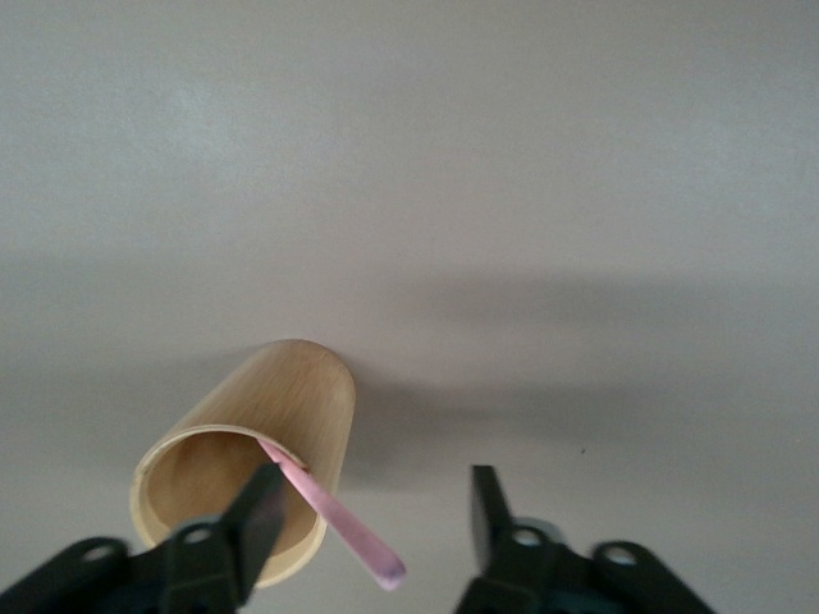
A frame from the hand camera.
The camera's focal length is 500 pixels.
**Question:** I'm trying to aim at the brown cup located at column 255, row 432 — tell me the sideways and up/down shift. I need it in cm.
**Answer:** left 5.3, up 0.5

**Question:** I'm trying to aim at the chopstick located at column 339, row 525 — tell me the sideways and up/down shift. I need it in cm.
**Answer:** left 1.3, down 0.9

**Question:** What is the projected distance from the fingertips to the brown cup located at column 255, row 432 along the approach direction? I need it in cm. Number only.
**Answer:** 3.8

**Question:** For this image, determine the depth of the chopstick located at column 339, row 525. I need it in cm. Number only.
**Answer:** 15.8

